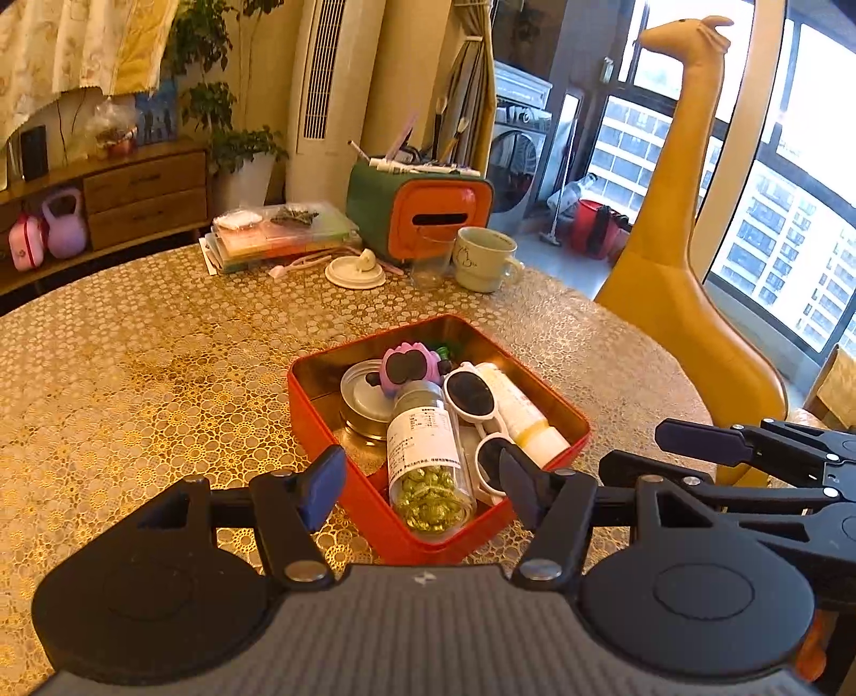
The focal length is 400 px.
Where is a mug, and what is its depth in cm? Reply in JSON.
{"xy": [482, 255], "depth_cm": 53.4}
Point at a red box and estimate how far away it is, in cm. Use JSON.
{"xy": [313, 375], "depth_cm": 32.5}
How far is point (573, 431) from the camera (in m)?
0.317
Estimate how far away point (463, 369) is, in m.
0.331
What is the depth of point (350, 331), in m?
0.454
